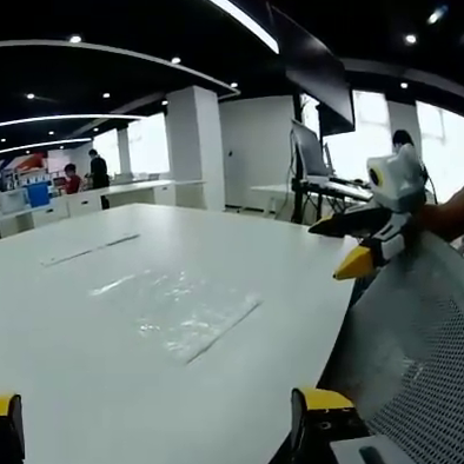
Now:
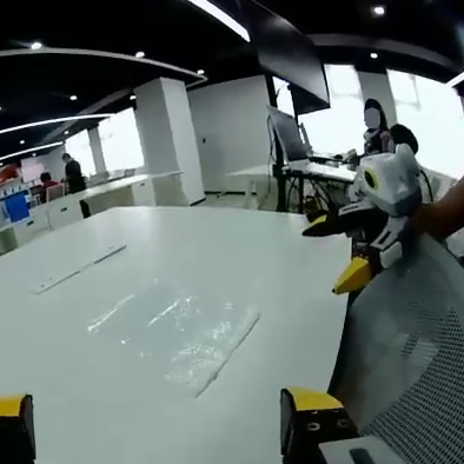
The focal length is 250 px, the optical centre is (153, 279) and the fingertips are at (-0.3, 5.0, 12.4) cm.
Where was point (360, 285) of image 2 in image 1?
[362, 274]
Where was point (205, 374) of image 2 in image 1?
[197, 346]
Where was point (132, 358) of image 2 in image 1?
[128, 328]
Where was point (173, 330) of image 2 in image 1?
[172, 306]
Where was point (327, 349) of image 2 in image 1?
[326, 335]
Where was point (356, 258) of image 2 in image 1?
[358, 247]
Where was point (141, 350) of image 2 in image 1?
[138, 321]
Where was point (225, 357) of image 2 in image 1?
[220, 333]
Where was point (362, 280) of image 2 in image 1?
[363, 268]
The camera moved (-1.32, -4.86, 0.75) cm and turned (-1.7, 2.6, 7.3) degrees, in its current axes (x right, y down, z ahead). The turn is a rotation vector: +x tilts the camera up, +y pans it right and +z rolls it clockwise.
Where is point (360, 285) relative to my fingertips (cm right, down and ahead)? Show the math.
Same point in image 1: (362, 274)
Lens distortion: too large to triangulate
Depth ≈ 19.7 cm
Right of the camera ≈ 22.0 cm
Down from the camera ≈ 0.6 cm
From the fingertips = (right, down, depth) - fingertips = (22.0, 0.6, 19.7) - (-0.3, 5.0, 12.4) = (22.3, -4.4, 7.3) cm
Would the fingertips close on that exact spot? no
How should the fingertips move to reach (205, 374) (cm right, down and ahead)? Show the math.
Same point in image 1: (197, 346)
Lens distortion: too large to triangulate
Depth ≈ 27.4 cm
Right of the camera ≈ 6.0 cm
Down from the camera ≈ 11.2 cm
From the fingertips = (right, down, depth) - fingertips = (6.0, 11.2, 27.4) - (-0.3, 5.0, 12.4) = (6.3, 6.2, 15.0) cm
Would the fingertips close on that exact spot? no
